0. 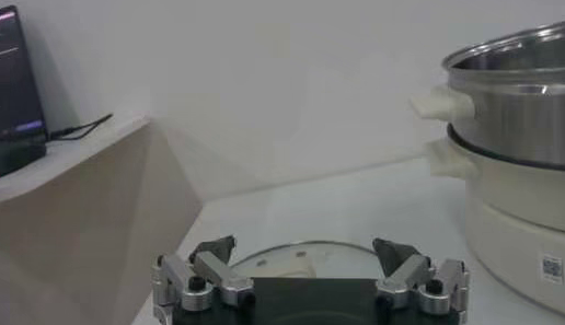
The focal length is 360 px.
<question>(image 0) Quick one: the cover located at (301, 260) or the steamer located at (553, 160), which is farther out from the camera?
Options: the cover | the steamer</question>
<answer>the cover</answer>
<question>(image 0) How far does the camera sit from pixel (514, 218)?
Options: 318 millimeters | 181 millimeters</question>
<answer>318 millimeters</answer>
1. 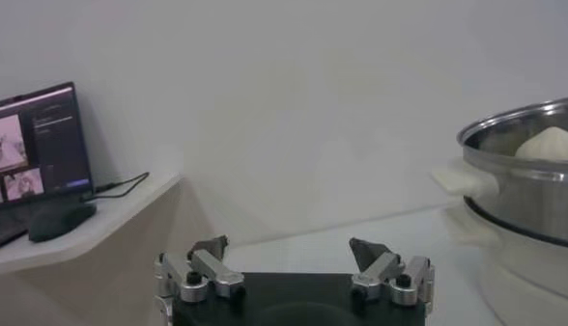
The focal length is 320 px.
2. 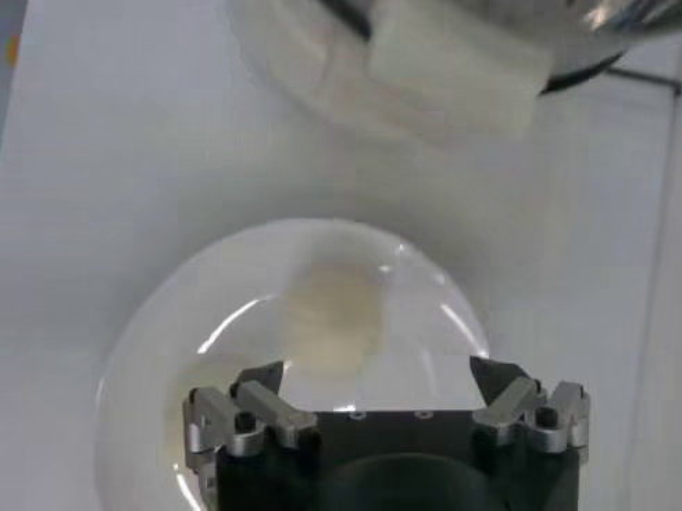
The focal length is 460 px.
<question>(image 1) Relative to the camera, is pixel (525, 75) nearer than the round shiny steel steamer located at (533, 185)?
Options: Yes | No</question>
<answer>No</answer>
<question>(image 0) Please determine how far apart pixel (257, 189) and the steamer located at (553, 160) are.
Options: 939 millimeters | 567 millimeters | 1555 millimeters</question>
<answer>567 millimeters</answer>
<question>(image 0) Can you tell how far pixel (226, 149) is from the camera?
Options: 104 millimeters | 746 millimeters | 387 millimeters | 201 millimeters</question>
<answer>746 millimeters</answer>
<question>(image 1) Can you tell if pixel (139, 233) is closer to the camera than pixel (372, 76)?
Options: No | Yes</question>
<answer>No</answer>
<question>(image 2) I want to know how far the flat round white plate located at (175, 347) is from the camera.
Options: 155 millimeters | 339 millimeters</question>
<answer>339 millimeters</answer>
